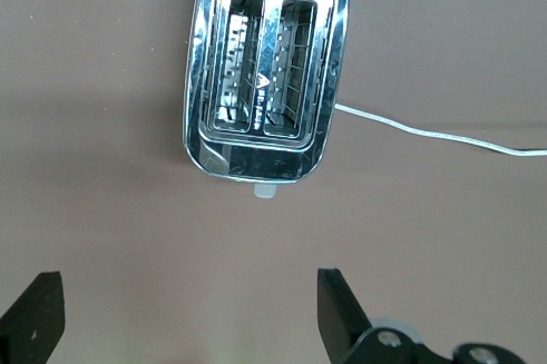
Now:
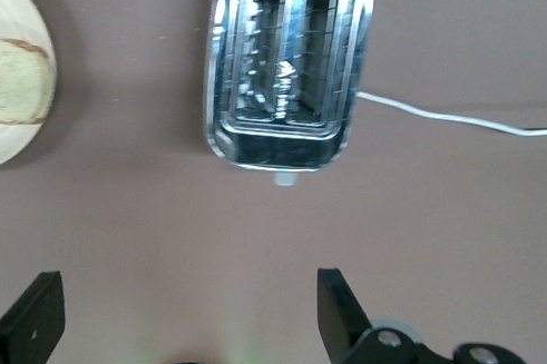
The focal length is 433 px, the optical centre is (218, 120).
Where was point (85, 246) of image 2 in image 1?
[72, 253]
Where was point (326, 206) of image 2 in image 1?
[314, 221]
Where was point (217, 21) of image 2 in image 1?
[196, 33]
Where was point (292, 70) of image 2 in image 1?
[267, 82]
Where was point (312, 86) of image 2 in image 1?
[295, 99]
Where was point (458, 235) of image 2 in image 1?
[449, 256]
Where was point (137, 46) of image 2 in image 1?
[128, 57]
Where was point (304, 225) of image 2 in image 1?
[291, 240]
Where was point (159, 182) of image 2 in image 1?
[147, 191]
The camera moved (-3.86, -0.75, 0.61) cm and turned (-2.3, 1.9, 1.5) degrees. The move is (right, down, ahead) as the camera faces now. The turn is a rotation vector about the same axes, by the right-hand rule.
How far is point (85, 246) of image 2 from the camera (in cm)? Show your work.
Match in image 1: (72, 253)
Lens distortion: small
Without the rotation = (72, 253) rotated by (2.3, -1.9, -1.5) degrees = (61, 240)
Disparity in x = 61 − 85 = -24 px
Pixels from centre = 61 − 218 = -157 px
Depth = (focal length × move right − pixels from centre × move ahead) ÷ disparity = (433 × (-3.86) − (-157) × 0.61) ÷ (-24) = (-1671.38 − (-95.77)) ÷ (-24) = -1575.61 ÷ (-24) = 65.7 cm
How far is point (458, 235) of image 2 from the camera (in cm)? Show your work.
Match in image 1: (449, 256)
Lens distortion: small
Without the rotation = (449, 256) rotated by (2.3, -1.9, -1.5) degrees = (432, 229)
Disparity in x = 432 − 458 = -26 px
Pixels from centre = 432 − 218 = 214 px
Depth = (focal length × move right − pixels from centre × move ahead) ÷ disparity = (433 × (-3.86) − 214 × 0.61) ÷ (-26) = (-1671.38 − 130.54) ÷ (-26) = -1801.92 ÷ (-26) = 69.3 cm
